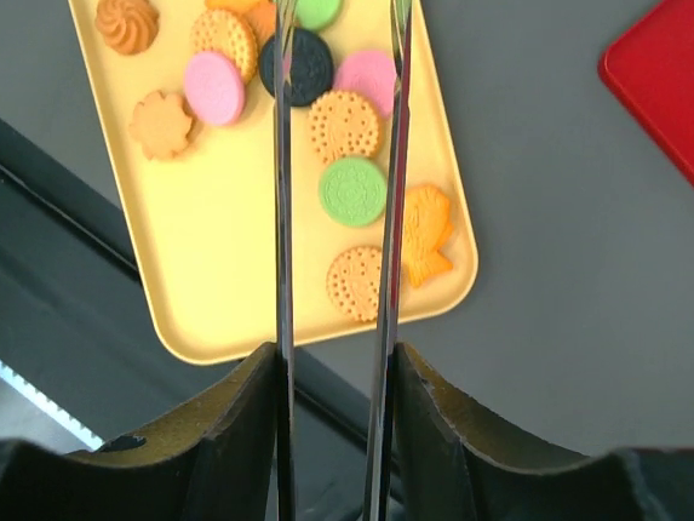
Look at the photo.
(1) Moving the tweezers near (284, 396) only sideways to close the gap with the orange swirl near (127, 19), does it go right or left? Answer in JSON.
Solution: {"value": "left"}
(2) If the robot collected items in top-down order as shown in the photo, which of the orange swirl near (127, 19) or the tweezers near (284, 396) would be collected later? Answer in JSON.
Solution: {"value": "the tweezers"}
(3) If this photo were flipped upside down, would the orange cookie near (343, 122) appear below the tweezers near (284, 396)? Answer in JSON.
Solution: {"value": "yes"}
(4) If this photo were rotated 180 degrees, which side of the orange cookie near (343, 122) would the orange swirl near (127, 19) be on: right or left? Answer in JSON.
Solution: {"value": "right"}
